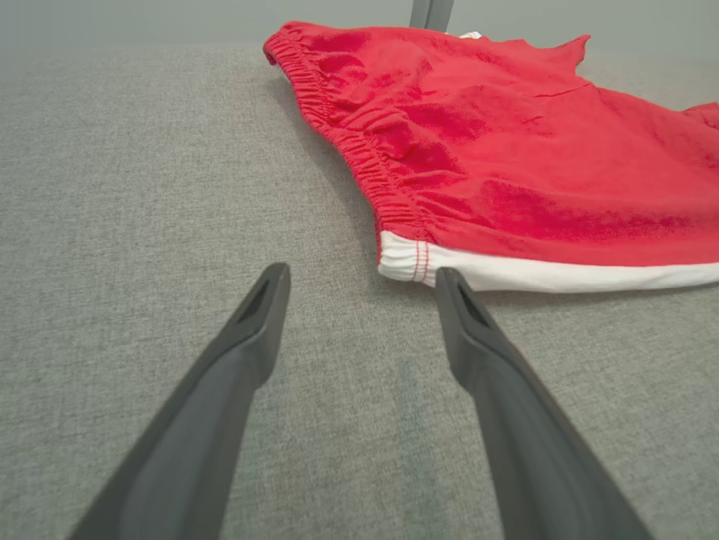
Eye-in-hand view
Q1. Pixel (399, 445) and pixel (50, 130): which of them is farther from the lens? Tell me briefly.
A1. Pixel (50, 130) sits farther back.

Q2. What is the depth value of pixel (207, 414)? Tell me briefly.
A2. 5.9 cm.

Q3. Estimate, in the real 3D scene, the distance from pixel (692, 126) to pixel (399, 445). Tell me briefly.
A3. About 27.5 cm.

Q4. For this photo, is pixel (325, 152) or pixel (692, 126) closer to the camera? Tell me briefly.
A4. Looks like pixel (325, 152).

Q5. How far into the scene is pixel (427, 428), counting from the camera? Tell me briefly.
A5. The camera is 12.3 cm from pixel (427, 428).

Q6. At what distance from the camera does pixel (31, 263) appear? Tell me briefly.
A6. The camera is 13.9 cm from pixel (31, 263).

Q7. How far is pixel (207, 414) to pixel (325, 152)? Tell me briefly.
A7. Estimated: 16.2 cm.

